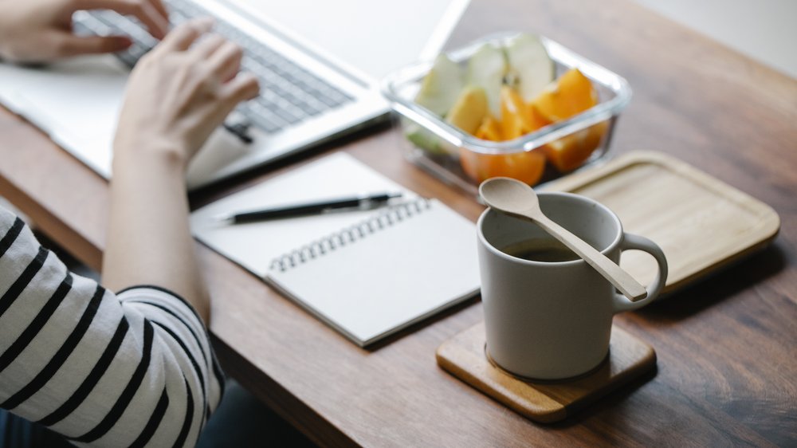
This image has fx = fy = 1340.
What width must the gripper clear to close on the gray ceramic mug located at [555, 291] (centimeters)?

about 9.6 centimeters

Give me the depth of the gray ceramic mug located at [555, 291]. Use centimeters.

about 73.2 centimeters

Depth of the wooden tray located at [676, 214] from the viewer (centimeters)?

about 89.6 centimeters

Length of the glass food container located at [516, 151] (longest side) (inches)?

about 6.1 inches

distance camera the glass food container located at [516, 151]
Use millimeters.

about 917 millimeters

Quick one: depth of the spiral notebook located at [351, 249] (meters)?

about 0.892 meters

